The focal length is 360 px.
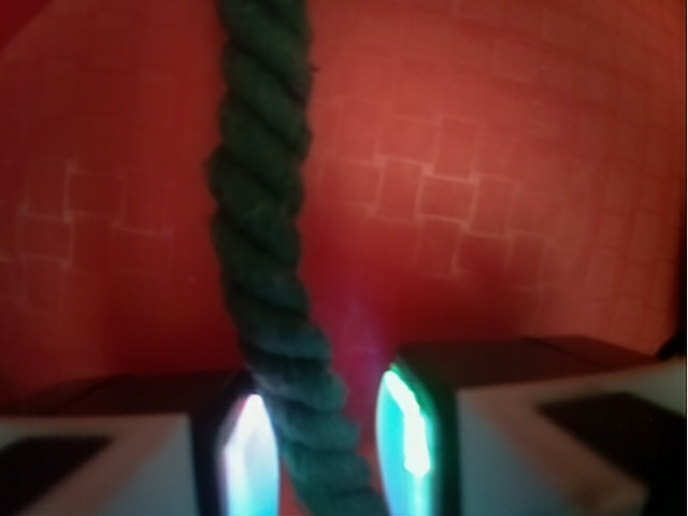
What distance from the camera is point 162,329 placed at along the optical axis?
57 mm

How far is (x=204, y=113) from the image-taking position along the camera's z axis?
52 mm

